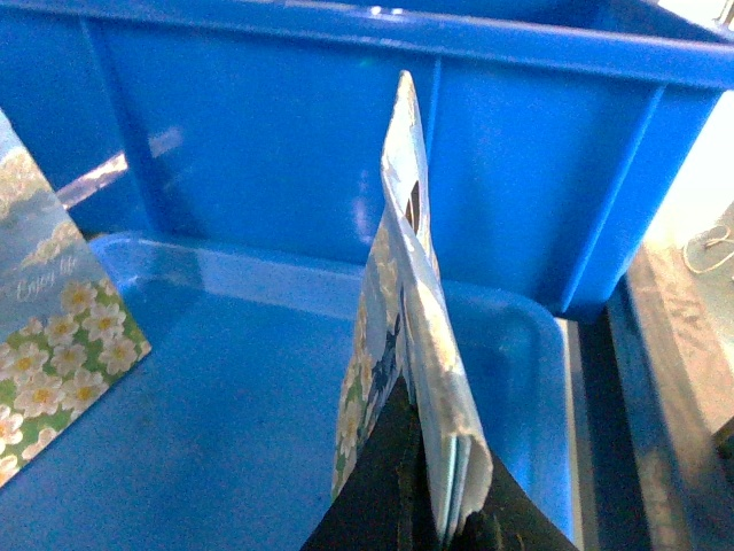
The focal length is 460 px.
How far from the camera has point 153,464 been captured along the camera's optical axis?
8.92 inches

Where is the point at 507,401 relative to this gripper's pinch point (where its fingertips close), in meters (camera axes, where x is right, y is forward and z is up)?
(0.064, 0.152, -0.041)

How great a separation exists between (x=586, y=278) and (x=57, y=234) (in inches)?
11.59

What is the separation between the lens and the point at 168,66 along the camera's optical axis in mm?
248

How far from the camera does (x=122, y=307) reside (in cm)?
26.1

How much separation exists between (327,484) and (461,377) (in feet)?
0.571

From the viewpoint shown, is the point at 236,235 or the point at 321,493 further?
the point at 236,235

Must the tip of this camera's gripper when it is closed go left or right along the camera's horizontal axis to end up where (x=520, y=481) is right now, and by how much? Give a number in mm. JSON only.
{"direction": "right", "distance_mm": 56}

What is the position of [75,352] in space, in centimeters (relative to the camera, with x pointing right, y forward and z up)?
(-15.8, 24.0, -3.5)

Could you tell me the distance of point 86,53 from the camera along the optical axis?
253 mm

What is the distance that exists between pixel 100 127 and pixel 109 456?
19.7 cm

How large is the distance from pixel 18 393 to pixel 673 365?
33.2 cm

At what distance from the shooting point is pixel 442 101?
22.9cm

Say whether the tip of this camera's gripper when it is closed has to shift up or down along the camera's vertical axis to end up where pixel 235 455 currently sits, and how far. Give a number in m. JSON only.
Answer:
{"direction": "down", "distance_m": 0.063}

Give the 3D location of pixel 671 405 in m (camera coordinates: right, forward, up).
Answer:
(0.147, 0.225, -0.059)

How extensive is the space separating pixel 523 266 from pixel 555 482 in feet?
0.435

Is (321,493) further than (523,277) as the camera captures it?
No

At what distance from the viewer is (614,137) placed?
0.223 meters

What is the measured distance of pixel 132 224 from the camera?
330 mm

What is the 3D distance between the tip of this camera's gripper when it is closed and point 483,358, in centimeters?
18.6

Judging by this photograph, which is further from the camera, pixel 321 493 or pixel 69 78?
pixel 69 78

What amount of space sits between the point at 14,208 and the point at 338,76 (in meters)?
0.165

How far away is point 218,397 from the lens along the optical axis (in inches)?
10.14

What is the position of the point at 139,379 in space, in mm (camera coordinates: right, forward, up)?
(-137, 265, -54)

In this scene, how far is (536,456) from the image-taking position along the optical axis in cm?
20.3
